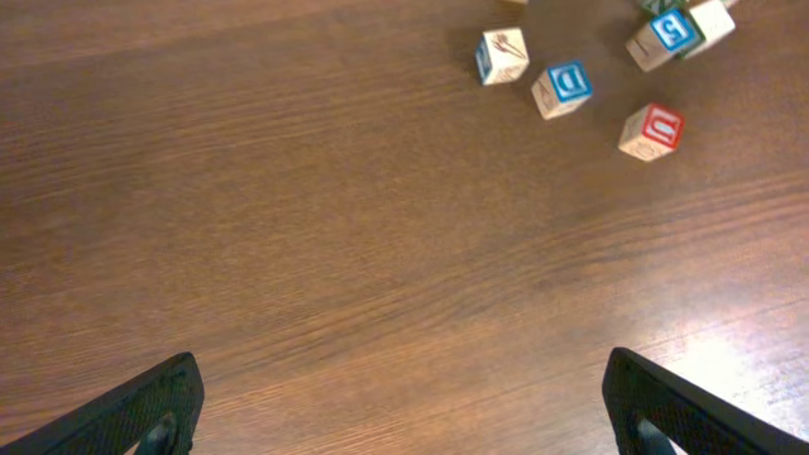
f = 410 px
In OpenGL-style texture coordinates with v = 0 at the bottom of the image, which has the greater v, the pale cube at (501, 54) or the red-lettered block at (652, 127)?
the pale cube
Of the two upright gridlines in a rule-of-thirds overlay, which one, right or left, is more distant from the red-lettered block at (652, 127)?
left
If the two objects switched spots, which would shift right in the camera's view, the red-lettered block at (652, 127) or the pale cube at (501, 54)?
the pale cube
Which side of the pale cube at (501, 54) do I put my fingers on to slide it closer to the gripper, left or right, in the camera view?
right
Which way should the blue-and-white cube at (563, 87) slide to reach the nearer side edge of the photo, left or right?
right
